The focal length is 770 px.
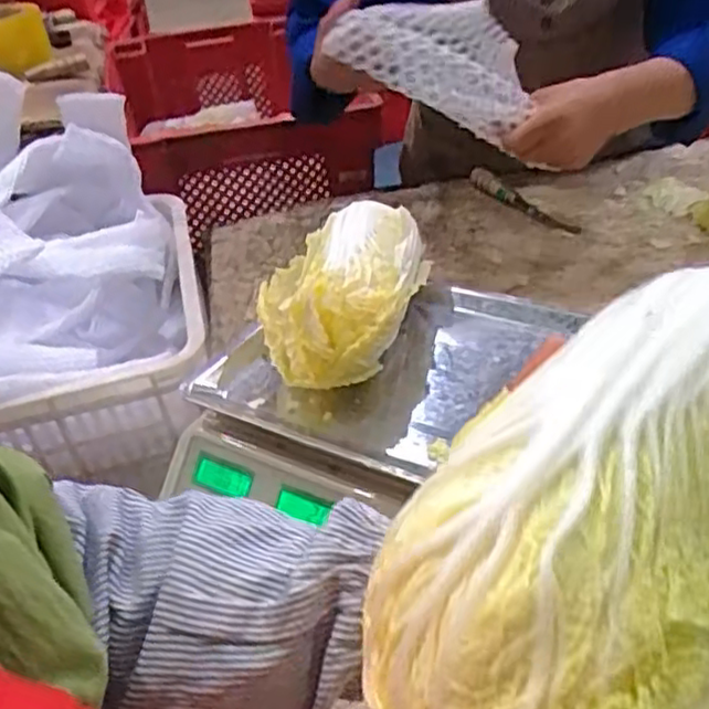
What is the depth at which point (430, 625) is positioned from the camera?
207 mm

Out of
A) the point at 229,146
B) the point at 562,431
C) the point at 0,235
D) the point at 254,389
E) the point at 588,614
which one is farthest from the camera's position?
the point at 229,146

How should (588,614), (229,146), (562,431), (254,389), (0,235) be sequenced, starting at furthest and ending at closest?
(229,146) → (0,235) → (254,389) → (562,431) → (588,614)

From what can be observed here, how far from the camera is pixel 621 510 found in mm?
207

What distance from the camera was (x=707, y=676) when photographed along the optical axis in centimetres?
20.1

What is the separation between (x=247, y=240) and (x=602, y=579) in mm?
875

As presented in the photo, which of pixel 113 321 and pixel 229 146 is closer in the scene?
pixel 113 321

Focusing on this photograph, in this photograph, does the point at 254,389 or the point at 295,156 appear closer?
the point at 254,389

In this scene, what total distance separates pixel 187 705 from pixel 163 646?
0.082ft

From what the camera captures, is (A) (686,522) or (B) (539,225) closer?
(A) (686,522)

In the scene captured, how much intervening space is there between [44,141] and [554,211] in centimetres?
65.7

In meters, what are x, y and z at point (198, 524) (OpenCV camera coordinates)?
(-0.072, 0.078, 0.354)

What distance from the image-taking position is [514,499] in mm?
212

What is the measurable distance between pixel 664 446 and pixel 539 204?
0.88m

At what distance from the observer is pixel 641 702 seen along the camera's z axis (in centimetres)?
19.5

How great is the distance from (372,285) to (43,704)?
42.4 cm

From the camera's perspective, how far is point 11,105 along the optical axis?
3.110 ft

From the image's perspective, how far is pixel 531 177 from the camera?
1.07 m

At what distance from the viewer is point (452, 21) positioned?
0.76m

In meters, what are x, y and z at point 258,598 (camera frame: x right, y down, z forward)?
(-0.040, 0.101, 0.320)

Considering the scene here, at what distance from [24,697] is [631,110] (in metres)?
0.76

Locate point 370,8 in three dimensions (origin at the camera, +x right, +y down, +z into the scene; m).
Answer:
(0.016, -0.342, 0.761)

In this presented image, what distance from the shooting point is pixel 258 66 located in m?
1.52
